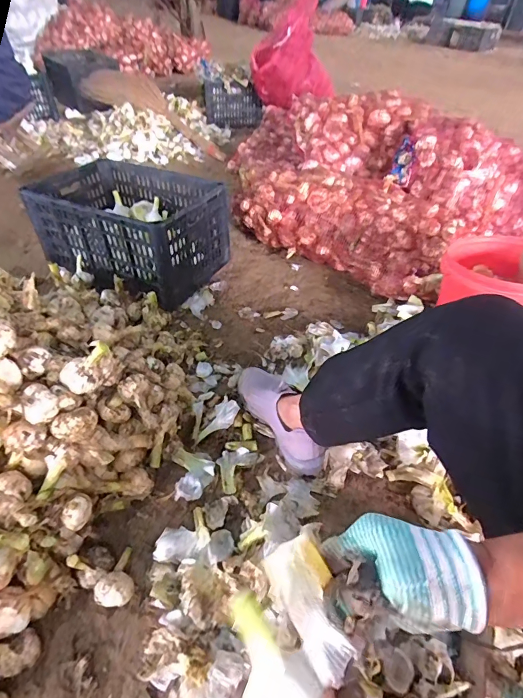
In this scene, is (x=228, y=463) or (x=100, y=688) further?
(x=228, y=463)

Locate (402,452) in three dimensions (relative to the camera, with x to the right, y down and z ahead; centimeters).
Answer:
(24.7, 18.1, 66.7)

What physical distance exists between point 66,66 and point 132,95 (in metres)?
0.59

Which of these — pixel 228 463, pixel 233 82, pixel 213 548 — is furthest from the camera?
pixel 233 82

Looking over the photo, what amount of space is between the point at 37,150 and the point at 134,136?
1.380ft

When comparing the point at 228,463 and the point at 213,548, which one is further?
the point at 228,463

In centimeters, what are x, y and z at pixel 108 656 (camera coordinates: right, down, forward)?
(-19.1, 38.3, 47.6)

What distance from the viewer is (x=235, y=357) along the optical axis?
856mm

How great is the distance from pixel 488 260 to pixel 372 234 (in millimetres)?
292

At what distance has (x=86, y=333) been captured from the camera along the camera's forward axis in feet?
2.13

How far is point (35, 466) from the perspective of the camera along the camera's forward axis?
1.702ft

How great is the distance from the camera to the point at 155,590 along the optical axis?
516 millimetres

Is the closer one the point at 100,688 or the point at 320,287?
the point at 100,688

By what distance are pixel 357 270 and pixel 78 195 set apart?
2.658 feet

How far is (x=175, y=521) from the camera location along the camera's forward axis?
0.59 metres

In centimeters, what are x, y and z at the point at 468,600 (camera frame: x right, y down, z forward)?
(12.2, 14.9, 22.5)

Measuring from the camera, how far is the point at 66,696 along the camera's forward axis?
0.45m

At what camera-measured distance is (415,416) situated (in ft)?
1.52

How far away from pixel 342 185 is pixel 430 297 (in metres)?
0.40

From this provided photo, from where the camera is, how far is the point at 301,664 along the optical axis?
0.805ft

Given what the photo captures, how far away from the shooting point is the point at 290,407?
2.093 feet

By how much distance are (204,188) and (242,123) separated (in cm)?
123.7

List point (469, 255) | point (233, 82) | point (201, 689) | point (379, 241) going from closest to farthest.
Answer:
point (201, 689) → point (469, 255) → point (379, 241) → point (233, 82)
